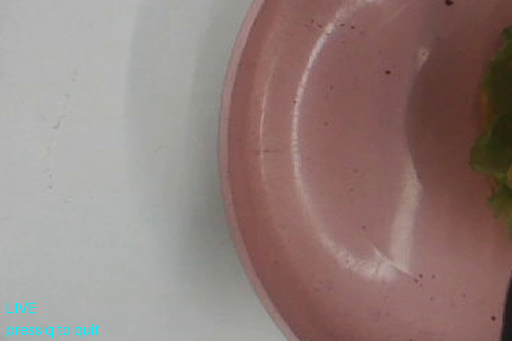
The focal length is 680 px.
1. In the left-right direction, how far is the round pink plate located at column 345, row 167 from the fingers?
right by 4 cm
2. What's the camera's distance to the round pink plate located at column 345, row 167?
23 cm
